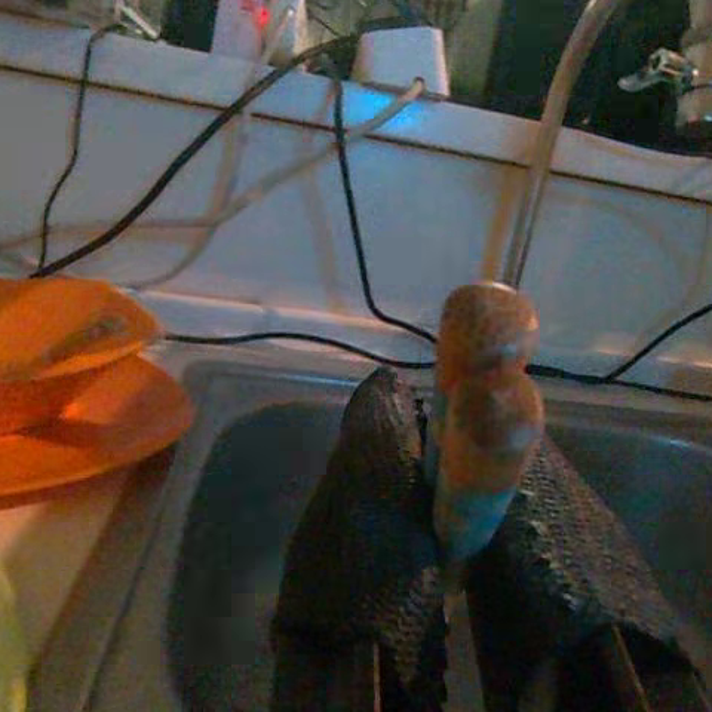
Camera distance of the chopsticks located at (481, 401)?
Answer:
2.2 in
